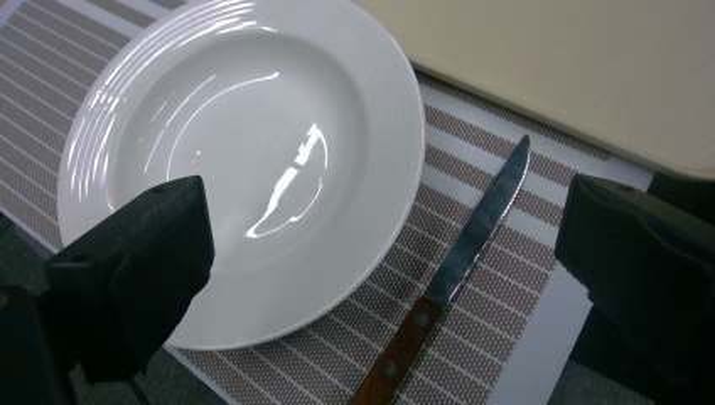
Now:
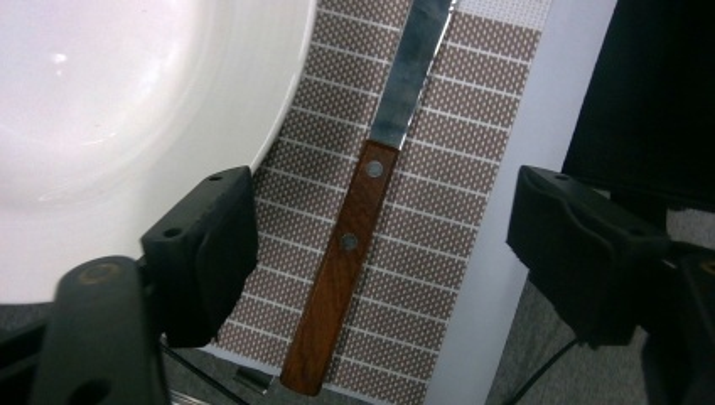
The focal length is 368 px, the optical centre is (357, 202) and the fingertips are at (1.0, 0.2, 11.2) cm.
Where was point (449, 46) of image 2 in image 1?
[493, 246]
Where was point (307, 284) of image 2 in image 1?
[348, 393]
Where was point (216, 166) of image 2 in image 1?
[318, 287]
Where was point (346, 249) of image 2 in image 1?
[386, 374]
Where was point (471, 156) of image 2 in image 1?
[495, 329]
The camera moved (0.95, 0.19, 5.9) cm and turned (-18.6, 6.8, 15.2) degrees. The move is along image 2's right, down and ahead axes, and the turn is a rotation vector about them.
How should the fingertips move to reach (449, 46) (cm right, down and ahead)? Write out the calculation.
Same point in image 1: (493, 246)
Lens distortion: small
Corrected for the turn = (493, 246) rotated by (18.6, -6.8, -15.2) degrees = (439, 95)
Parallax in y = 95 − 46 = 49 px
Pixels from centre = 95 − 202 = -107 px
Depth = (focal length × move down − pixels from centre × move ahead) / parallax = (368 × 0.19 − (-107) × 5.9) / 49 = (69.92 − (-631.3)) / 49 = 701.22 / 49 = 14.3 cm
Right of the camera = (x − centre x) × depth / focal length = (449 − 357) × 14.3 / 368 = 3.6 cm
Down from the camera = (y − centre y) × depth / focal length = (46 − 202) × 14.3 / 368 = -6.1 cm
From the fingertips = (right, down, depth) − fingertips = (3.6, -6.1, 14.3) − (1.0, 0.2, 11.2) = (2.6, -6.3, 3.1) cm
Between the fingers? no
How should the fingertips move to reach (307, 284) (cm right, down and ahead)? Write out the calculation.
Same point in image 1: (348, 393)
Lens distortion: small
Corrected for the turn = (348, 393) rotated by (18.6, -6.8, -15.2) degrees = (338, 262)
Parallax in x = 338 − 307 = 31 px
Pixels from centre = 338 − 357 = -19 px
Depth = (focal length × move right − pixels from centre × move ahead) / parallax = (368 × 0.95 − (-19) × 5.9) / 31 = (349.6 − (-112.1)) / 31 = 461.7 / 31 = 14.9 cm
Right of the camera = (x − centre x) × depth / focal length = (307 − 357) × 14.9 / 368 = -2.0 cm
Down from the camera = (y − centre y) × depth / focal length = (284 − 202) × 14.9 / 368 = 3.3 cm
From the fingertips = (right, down, depth) − fingertips = (-2.0, 3.3, 14.9) − (1.0, 0.2, 11.2) = (-3.0, 3.1, 3.7) cm
Between the fingers? no
